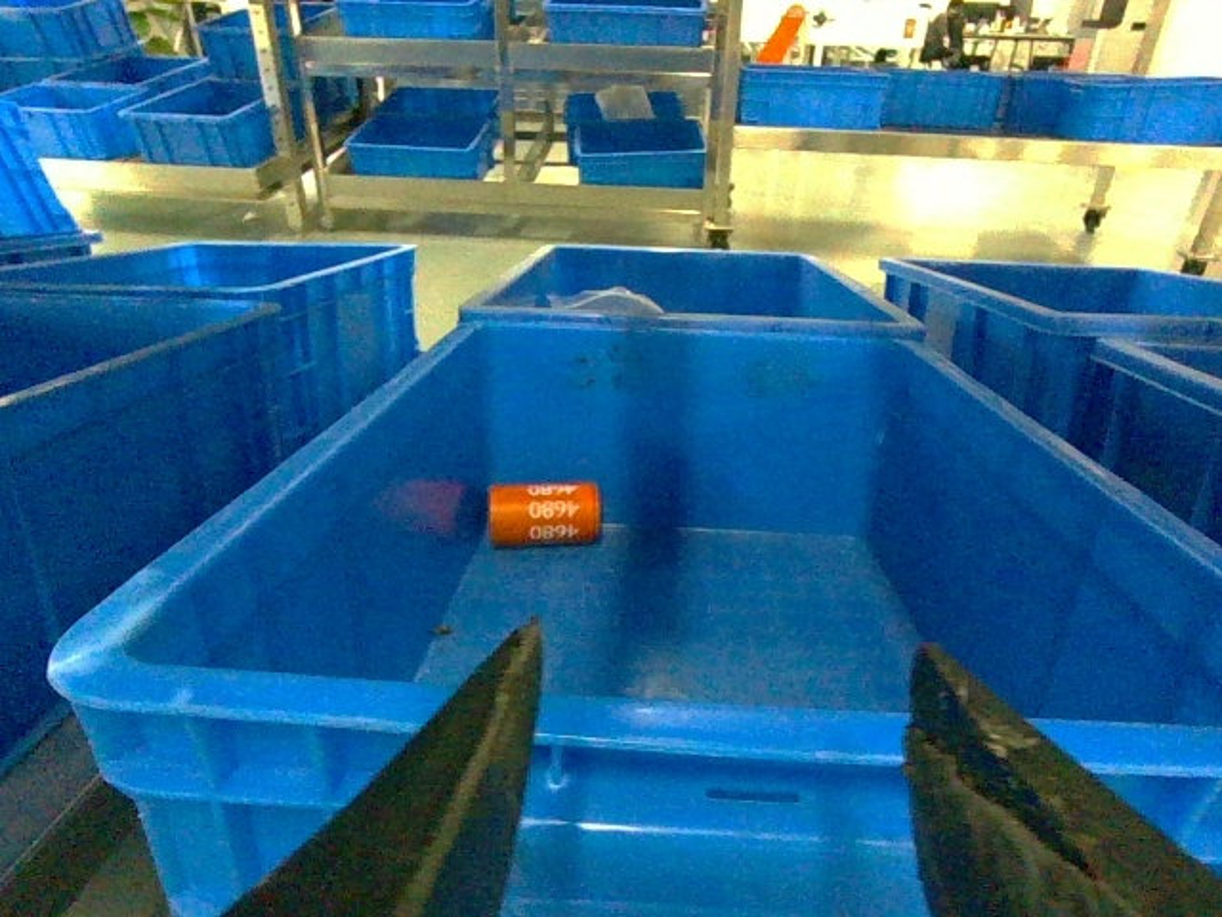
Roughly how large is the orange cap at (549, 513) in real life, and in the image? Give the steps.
Real span ≈ 8.0 cm
Edge pixels: (487, 516), (600, 512)
Apparent span = √((600 - 487)² + (516 - 512)²) = 113 px
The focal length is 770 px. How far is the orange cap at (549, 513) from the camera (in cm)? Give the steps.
Depth = focal length · real span / apparent span = 770 · 8.0 / 113 = 54.5 cm
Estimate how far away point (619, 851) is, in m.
0.170
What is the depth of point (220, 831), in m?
0.176
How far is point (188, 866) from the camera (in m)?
0.190
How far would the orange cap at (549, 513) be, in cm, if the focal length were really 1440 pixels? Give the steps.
Depth = focal length · real span / apparent span = 1440 · 8.0 / 113 = 101.9 cm
